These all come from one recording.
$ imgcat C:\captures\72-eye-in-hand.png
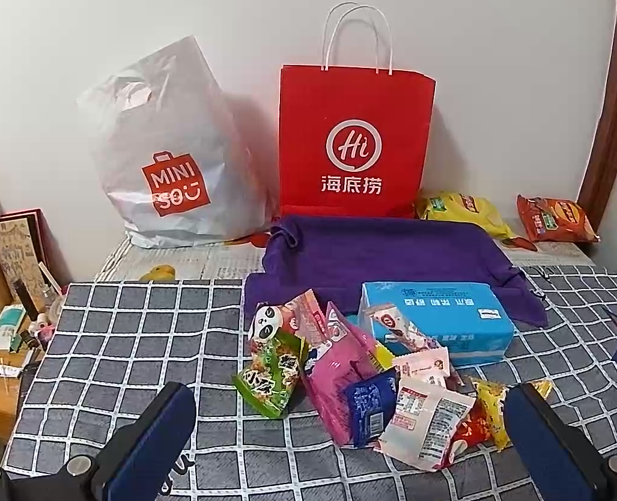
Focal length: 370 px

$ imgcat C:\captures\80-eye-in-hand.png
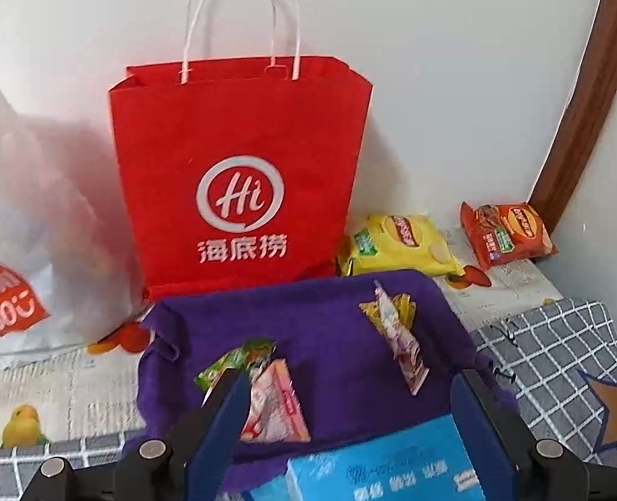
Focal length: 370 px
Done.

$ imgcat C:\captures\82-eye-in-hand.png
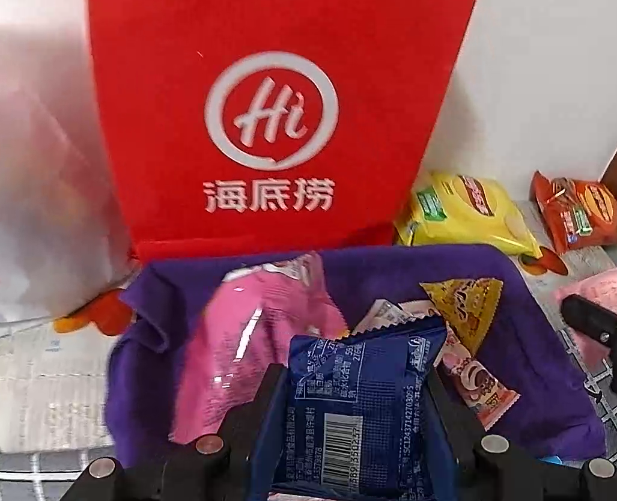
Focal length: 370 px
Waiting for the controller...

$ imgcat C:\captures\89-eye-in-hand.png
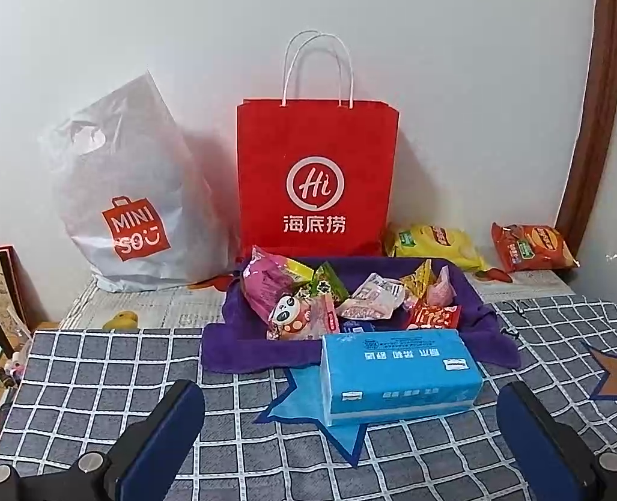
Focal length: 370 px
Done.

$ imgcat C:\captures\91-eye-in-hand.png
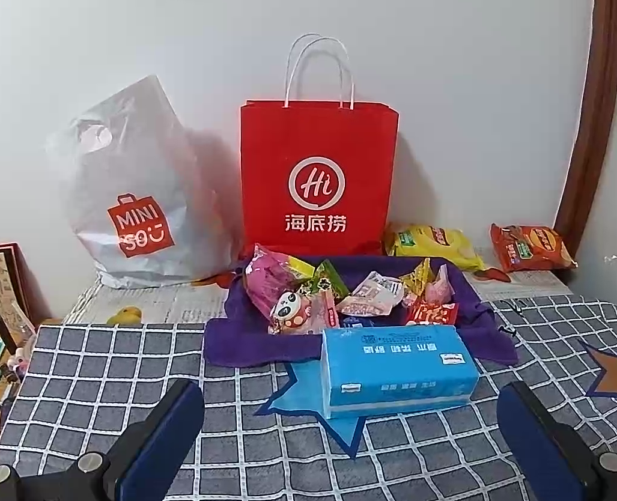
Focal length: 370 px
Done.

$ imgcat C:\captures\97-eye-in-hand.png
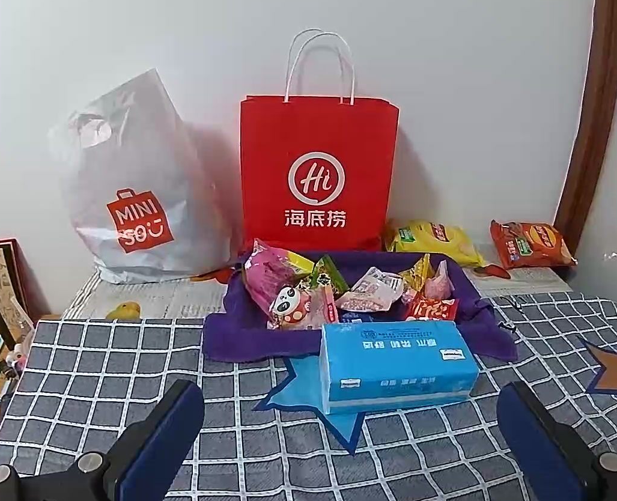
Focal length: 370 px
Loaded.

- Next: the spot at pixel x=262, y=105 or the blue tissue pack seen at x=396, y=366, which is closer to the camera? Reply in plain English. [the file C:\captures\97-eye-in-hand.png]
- The blue tissue pack seen at x=396, y=366, by the look of it.
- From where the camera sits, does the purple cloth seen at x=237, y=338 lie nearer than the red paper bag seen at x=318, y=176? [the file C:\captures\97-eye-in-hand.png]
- Yes
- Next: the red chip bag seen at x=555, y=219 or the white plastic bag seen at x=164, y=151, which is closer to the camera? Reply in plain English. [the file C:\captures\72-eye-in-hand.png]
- The white plastic bag is nearer the lens.
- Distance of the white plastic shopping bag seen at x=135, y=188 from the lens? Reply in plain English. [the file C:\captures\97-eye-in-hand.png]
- It's about 0.478 m away.
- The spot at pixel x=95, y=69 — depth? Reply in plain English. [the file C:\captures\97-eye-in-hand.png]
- Its depth is about 0.518 m.
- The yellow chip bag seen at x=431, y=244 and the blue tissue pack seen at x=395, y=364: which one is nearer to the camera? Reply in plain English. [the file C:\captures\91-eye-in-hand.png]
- I'd say the blue tissue pack.
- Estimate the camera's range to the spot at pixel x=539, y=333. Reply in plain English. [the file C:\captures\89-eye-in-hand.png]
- About 0.453 m from the camera.
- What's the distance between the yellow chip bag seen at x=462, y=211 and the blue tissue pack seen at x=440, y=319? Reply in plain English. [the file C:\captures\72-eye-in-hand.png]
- Looks like 0.343 m.
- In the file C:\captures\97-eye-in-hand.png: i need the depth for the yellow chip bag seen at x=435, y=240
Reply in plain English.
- Close to 0.630 m.
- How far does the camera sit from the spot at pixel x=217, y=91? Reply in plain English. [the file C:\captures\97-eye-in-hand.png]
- Somewhere near 0.568 m.
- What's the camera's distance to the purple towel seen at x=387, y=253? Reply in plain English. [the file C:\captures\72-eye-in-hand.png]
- It's roughly 0.558 m from the lens.
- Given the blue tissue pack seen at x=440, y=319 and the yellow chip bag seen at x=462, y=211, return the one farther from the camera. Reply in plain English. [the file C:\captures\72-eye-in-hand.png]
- That would be the yellow chip bag.
